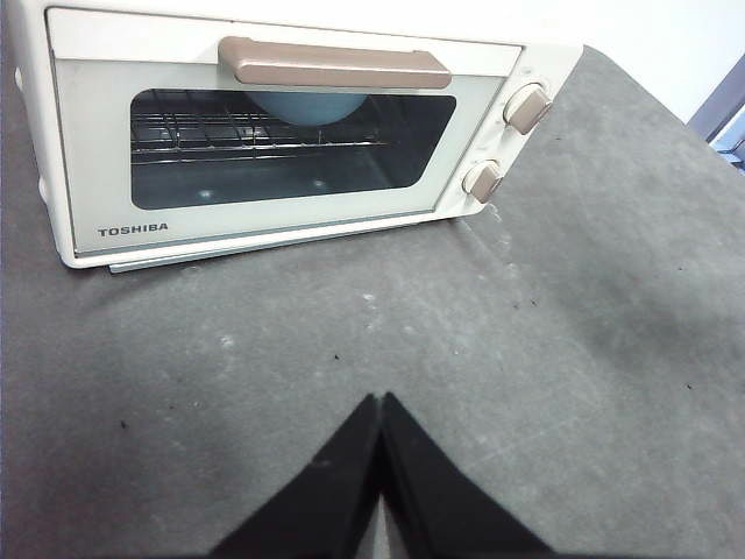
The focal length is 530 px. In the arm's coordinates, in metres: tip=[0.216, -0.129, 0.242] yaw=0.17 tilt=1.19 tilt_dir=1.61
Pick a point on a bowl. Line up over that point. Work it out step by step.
Bowl: pixel (305, 107)
Going straight down, the gripper lands: below the image
Offset right in the image: about -0.033 m
Offset up in the image: about 0.250 m
Image right, in the arm's axes = (cos(yaw), sin(yaw)) = (cos(0.17), sin(0.17)) = (0.986, 0.169)
Image up, in the arm's axes = (-sin(yaw), cos(yaw)) = (-0.169, 0.986)
Move = offset right * image right + offset up * image up = -0.033 * (0.986, 0.169) + 0.250 * (-0.169, 0.986) = (-0.075, 0.241) m
New position = tip + move = (0.216, -0.129) + (-0.075, 0.241) = (0.141, 0.112) m
Length of the move = sqrt((-0.075)^2 + 0.241^2) = 0.252 m
Lined up already (within 0.02 m)? 0.252 >= 0.02, so no
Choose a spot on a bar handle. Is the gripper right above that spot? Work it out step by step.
Bar handle: pixel (334, 64)
Going straight down, the gripper lands: below the image
Offset right in the image: about -0.022 m
Offset up in the image: about 0.214 m
Image right, in the arm's axes = (cos(yaw), sin(yaw)) = (cos(0.17), sin(0.17)) = (0.986, 0.169)
Image up, in the arm's axes = (-sin(yaw), cos(yaw)) = (-0.169, 0.986)
Move = offset right * image right + offset up * image up = -0.022 * (0.986, 0.169) + 0.214 * (-0.169, 0.986) = (-0.058, 0.207) m
New position = tip + move = (0.216, -0.129) + (-0.058, 0.207) = (0.158, 0.078) m
Length of the move = sqrt((-0.058)^2 + 0.207^2) = 0.215 m
Lined up (within 0.02 m)? 0.215 >= 0.02, so no
